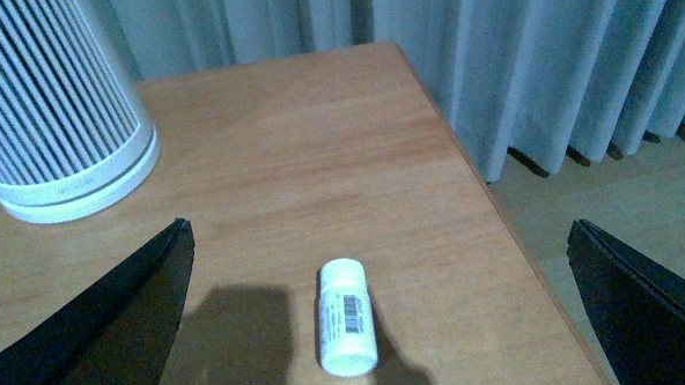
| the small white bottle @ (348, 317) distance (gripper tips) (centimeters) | 15.4 |
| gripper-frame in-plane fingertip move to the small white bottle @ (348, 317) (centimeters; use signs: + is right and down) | (-0.4, 13.0) |
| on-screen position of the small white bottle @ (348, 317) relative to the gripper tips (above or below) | below |
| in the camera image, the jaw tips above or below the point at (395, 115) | below |
